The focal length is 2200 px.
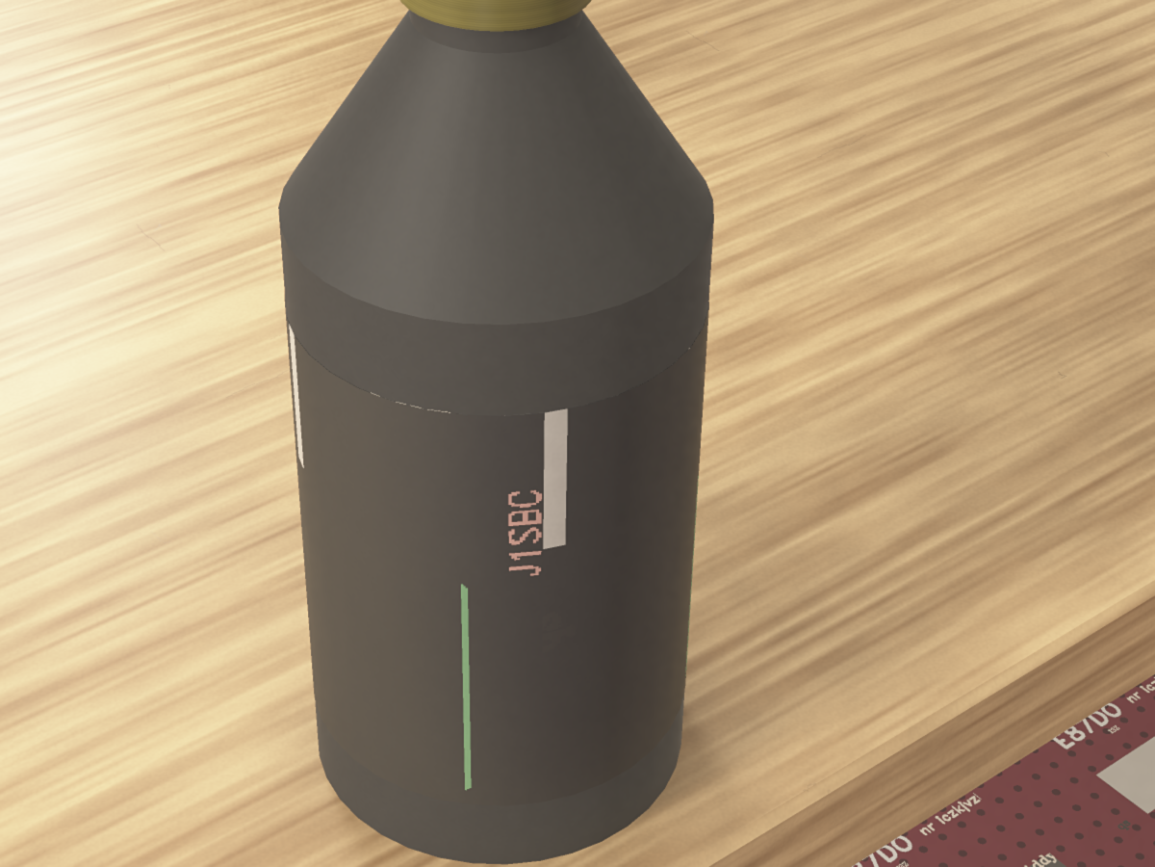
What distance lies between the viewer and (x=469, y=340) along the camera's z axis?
325 millimetres

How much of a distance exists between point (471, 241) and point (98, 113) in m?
0.318

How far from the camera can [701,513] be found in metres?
0.474

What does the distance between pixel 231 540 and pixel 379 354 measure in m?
0.143

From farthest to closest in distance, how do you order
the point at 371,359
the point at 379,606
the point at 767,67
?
1. the point at 767,67
2. the point at 379,606
3. the point at 371,359

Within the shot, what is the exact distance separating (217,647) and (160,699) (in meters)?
0.018

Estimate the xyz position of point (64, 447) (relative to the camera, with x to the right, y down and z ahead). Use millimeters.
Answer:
(-114, 3, 489)

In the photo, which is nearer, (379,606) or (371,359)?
(371,359)

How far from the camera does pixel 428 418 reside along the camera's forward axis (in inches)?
13.19

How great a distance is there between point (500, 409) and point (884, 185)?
27.8 cm

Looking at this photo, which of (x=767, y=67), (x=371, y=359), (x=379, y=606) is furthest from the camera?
(x=767, y=67)

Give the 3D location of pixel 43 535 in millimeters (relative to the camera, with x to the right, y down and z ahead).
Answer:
(-113, 21, 464)

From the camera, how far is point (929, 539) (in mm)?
468

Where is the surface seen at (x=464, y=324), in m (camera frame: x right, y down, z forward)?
(-0.017, -0.016, 0.324)

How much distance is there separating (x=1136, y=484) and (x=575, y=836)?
16.6 centimetres

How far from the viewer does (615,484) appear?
0.348m

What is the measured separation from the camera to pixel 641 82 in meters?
0.632

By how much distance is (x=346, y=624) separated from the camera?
37.3cm

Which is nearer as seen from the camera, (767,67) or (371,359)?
(371,359)

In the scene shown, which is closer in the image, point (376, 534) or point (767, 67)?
point (376, 534)

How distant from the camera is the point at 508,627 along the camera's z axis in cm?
35.9

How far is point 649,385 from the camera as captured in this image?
0.342 metres
